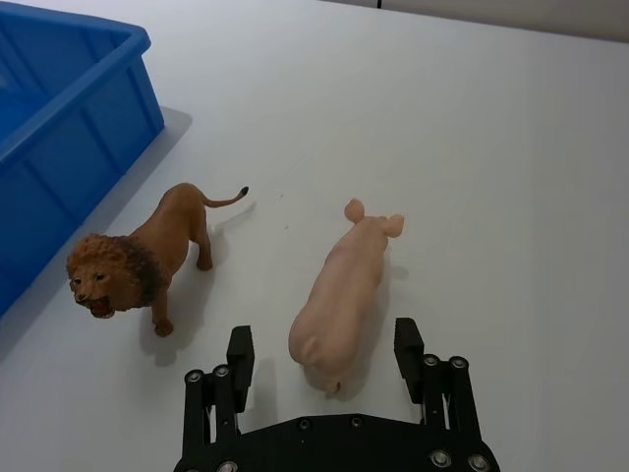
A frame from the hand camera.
How far away does the surface at <433, 266> sit from the point where this was shot?
=> Around 224 mm
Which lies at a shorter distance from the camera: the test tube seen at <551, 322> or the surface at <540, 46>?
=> Not in the image
At which pixel can you see the pig, and how far away, in millimetres?
=> <344, 285>, 169 mm
How far apart are the surface at <171, 443> and the surface at <23, 382> in real space, point to point?
=> Around 83 mm
